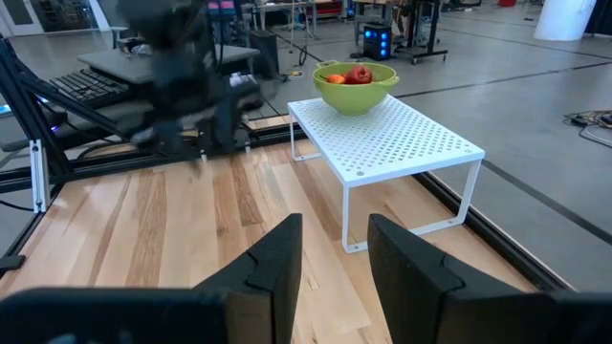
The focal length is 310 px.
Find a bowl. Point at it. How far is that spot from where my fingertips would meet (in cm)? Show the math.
Where the fingertips would meet: at (338, 225), depth ≈ 10.9 cm
Bowl: at (351, 98), depth ≈ 52.9 cm
Forward = object depth - fingertip depth = 52.9 - 10.9 = 42.0 cm
Right of the fingertips ≈ 6.3 cm
Down from the fingertips ≈ -14.4 cm
Straight-line distance = √(forward² + right² + down²) = √(42.0² + 6.3² + (-14.4)²) = 44.8 cm
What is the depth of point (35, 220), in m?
0.58
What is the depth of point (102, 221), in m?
0.57
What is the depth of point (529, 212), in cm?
191.4
